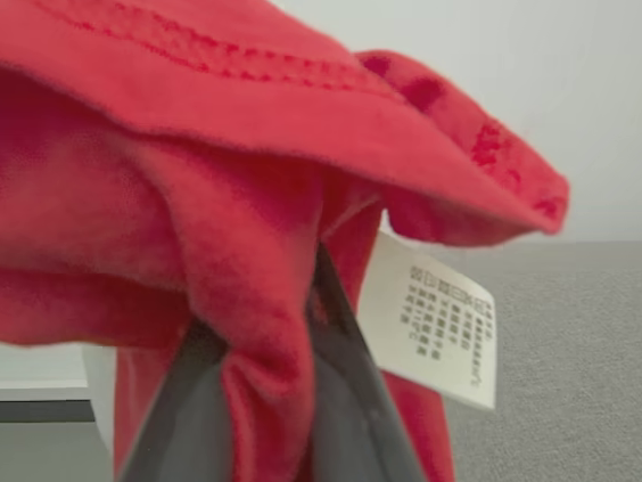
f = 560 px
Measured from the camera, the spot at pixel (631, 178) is 0.710 m away.
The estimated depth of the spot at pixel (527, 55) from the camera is 0.633 m.
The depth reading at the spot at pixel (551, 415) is 0.333 m.
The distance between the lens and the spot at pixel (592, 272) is 0.479 m.
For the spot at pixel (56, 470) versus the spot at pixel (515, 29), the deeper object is the spot at pixel (56, 470).
